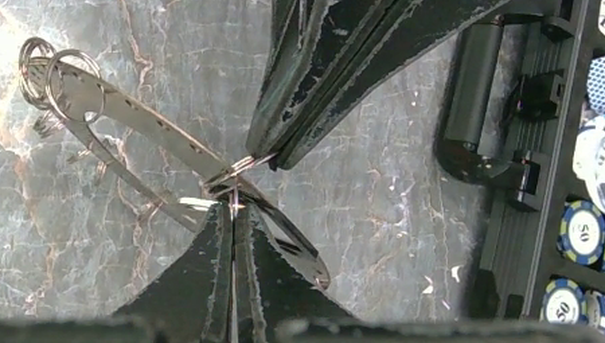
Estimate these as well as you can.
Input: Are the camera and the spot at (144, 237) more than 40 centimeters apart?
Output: no
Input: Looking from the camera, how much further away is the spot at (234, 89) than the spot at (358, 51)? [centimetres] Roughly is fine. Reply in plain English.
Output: From the camera, the spot at (234, 89) is more distant than the spot at (358, 51) by 22 centimeters.
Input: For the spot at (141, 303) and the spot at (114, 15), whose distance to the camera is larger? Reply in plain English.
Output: Between the spot at (141, 303) and the spot at (114, 15), the greater distance from the camera belongs to the spot at (114, 15).
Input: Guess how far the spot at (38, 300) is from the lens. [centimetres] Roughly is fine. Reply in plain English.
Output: From the look of it, the spot at (38, 300) is 29 centimeters from the camera.
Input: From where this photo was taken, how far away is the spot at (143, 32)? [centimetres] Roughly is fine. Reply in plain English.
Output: The camera is separated from the spot at (143, 32) by 32 centimeters.
